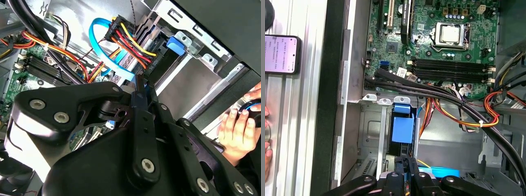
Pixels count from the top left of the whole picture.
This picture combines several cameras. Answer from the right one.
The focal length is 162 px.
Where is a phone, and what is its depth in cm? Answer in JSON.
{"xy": [282, 54], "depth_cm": 32.7}
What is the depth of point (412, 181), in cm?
11.4
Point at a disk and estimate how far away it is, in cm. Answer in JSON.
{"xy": [403, 126], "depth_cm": 16.9}
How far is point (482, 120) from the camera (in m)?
0.226
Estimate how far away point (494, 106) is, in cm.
28.4
